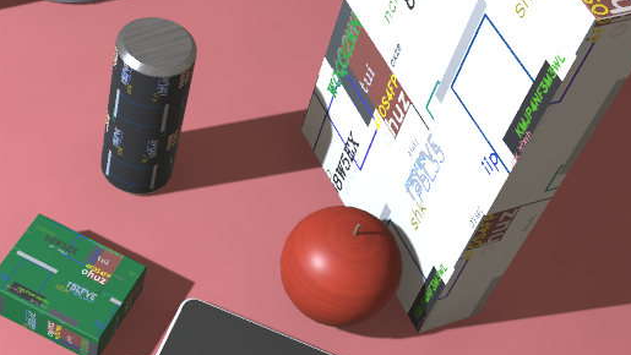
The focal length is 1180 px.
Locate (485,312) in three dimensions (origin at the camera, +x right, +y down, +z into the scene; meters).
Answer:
(0.123, 0.098, 0.858)

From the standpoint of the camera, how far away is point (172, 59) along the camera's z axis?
2.491 feet

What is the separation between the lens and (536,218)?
76.4 cm

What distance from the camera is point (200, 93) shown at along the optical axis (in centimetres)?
92.8

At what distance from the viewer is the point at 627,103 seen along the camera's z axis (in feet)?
3.379

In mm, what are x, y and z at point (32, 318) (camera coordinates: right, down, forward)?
(-183, 91, 753)

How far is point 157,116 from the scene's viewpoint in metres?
0.785

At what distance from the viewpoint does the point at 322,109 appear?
0.887 metres

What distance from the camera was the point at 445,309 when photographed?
0.819 metres

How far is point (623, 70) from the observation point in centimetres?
65.5

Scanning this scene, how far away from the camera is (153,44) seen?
764 millimetres
